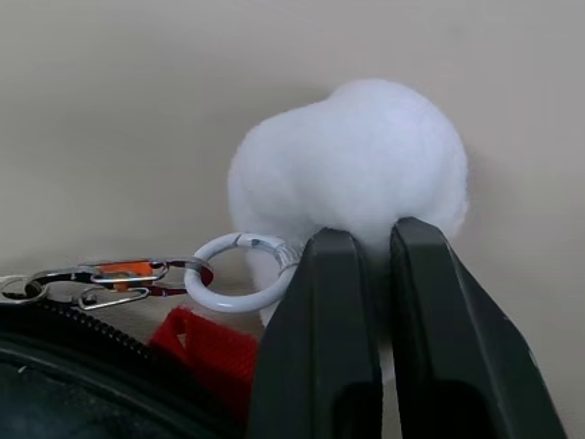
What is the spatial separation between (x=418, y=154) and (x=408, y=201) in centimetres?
1.0

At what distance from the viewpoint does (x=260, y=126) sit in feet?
0.350

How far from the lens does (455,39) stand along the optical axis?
125mm

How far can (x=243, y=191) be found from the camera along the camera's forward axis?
0.102 meters

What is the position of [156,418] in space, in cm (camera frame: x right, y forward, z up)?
(-2.4, 9.6, -3.4)

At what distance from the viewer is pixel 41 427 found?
0.322ft

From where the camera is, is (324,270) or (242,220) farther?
(242,220)

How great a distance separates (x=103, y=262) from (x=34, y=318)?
0.016 metres

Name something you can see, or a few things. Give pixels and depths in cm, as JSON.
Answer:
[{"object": "fluffy white plush charm", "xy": [353, 166], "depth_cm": 8.8}]

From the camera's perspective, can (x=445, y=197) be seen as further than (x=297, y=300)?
Yes

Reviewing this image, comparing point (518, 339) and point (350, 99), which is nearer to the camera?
point (518, 339)

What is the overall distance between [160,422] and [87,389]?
0.049 ft

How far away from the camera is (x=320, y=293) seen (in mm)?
71

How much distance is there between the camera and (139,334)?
11.0 centimetres

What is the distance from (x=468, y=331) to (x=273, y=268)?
0.137 ft

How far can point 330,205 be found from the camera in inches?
3.46

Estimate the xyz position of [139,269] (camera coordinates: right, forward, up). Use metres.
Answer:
(-0.031, 0.110, -0.010)

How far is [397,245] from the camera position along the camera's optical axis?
0.259 feet
